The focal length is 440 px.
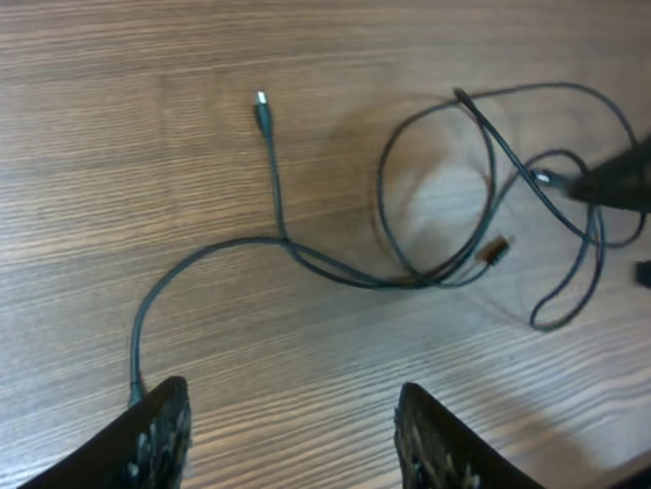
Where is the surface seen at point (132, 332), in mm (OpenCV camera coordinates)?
(-123, 56, 272)

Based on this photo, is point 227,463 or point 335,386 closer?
point 227,463

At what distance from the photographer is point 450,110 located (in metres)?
0.358

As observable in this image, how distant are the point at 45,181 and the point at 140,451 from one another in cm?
23.4

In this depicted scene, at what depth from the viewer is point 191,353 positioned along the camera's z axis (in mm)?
289

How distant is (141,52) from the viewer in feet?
0.854

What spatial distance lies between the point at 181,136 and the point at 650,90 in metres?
0.462

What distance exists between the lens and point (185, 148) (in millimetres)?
276

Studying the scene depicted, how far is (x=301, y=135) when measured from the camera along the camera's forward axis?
0.308 metres

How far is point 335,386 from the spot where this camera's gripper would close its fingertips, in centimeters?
25.4

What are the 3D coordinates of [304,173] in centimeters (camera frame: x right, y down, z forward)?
(-1.5, -5.0, 31.1)

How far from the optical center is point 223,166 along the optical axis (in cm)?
28.7

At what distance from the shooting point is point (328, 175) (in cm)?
31.9

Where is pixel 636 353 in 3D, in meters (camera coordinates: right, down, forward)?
(0.333, 0.117, 0.488)

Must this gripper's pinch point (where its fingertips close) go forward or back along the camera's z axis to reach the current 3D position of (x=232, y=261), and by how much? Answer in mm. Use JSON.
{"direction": "forward", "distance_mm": 200}

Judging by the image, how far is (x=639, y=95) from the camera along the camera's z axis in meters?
0.450

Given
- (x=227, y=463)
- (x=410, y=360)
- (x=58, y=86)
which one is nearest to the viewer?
(x=58, y=86)

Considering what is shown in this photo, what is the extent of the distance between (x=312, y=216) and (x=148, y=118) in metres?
0.126

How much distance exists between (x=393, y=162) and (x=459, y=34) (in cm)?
11.8

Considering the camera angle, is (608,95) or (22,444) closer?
(22,444)

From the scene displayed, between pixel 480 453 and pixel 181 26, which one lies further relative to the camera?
pixel 181 26

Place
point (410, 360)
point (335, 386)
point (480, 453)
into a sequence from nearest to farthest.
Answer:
point (480, 453) < point (335, 386) < point (410, 360)

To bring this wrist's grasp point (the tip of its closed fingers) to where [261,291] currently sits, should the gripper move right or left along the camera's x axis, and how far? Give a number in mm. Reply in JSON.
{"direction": "left", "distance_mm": 39}

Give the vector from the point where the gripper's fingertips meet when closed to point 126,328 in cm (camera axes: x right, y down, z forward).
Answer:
(-11.9, 1.9, 17.6)

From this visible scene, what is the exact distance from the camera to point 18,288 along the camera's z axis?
0.244 meters

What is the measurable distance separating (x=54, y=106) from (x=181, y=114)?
7.1 cm

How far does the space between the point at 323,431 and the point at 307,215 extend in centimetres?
16.6
